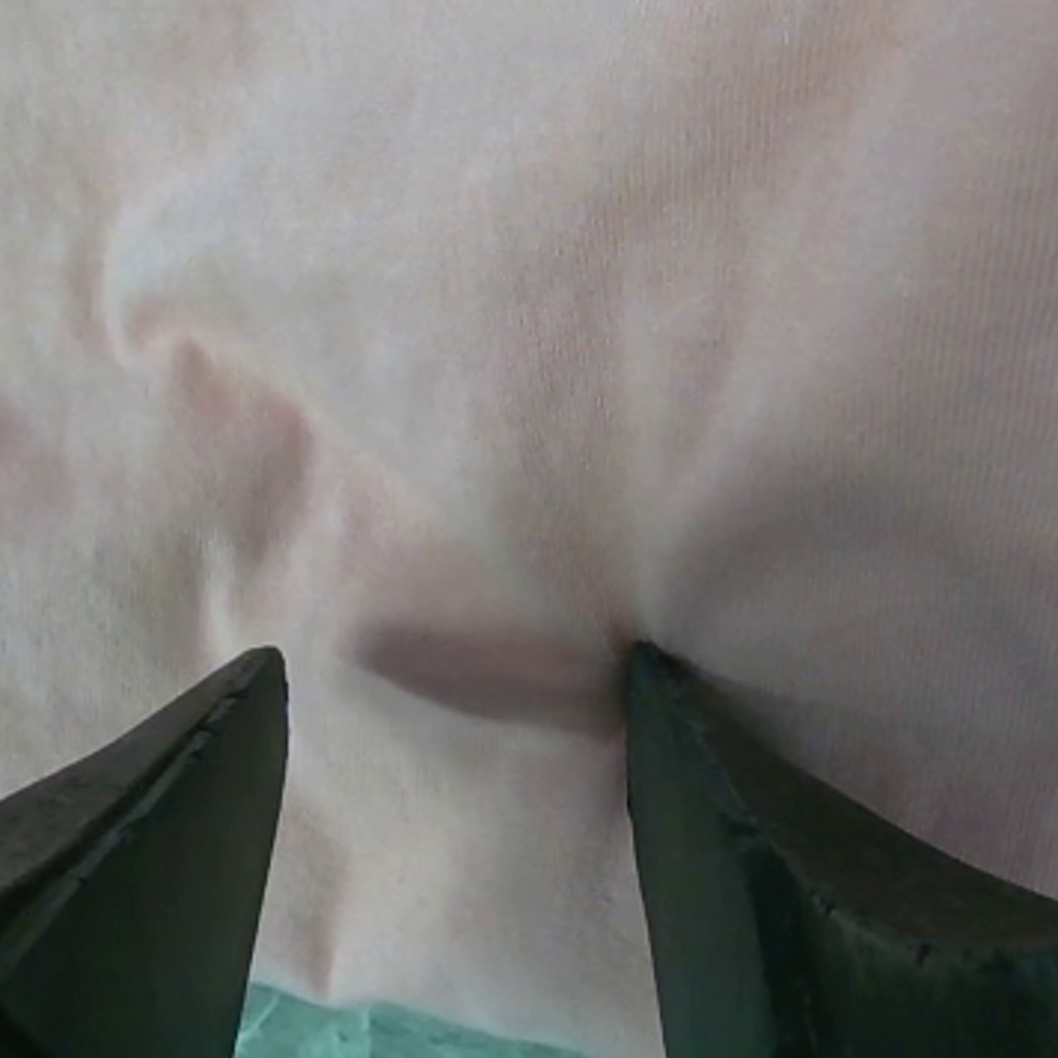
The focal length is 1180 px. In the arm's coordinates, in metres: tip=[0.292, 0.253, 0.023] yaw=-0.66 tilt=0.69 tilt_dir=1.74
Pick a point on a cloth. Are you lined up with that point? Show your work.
Cloth: pixel (444, 265)
Going straight down, the gripper lands at: (470, 666)
Error right in the picture ≈ -0.004 m
Error up in the picture ≈ 0.050 m
Picture right, in the arm's axes = (cos(yaw), sin(yaw)) = (cos(-0.66), sin(-0.66)) = (0.790, -0.613)
Picture up, in the arm's axes = (-sin(yaw), cos(yaw)) = (0.613, 0.790)
Move = error right × picture right + error up × picture up = -0.004 × (0.790, -0.613) + 0.050 × (0.613, 0.790) = (0.027, 0.042) m
Target = tip + move = (0.292, 0.253) + (0.027, 0.042) = (0.319, 0.295) m
Length of the move = √(0.027² + 0.042²) = 0.050 m
Lined up (within 0.02 m)? 0.050 ≥ 0.02, so no
